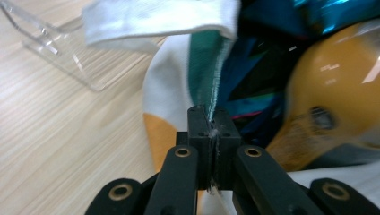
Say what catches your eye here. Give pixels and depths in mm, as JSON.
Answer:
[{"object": "bag", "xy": [167, 90], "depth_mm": 152}]

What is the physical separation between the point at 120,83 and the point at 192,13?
0.583 ft

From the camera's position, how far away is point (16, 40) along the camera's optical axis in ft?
0.900

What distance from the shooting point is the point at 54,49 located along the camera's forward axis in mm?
264

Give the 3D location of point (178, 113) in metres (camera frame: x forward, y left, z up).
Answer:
(0.149, 0.009, -0.005)

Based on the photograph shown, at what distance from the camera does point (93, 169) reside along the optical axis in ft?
0.569

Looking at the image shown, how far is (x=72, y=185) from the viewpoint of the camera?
0.163 metres

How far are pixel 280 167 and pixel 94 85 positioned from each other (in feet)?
0.733

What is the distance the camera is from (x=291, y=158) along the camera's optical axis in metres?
0.117

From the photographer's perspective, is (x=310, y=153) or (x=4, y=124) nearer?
(x=310, y=153)

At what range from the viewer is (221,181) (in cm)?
8.0

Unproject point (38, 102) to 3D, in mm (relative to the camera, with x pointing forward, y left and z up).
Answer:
(213, 167, 5)

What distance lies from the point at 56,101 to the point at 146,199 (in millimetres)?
209

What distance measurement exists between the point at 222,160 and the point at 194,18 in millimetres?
62

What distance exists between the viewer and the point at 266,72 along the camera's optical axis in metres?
0.136

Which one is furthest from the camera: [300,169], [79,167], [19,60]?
[19,60]

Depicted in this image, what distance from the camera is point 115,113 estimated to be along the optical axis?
211mm

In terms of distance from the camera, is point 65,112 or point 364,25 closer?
point 364,25
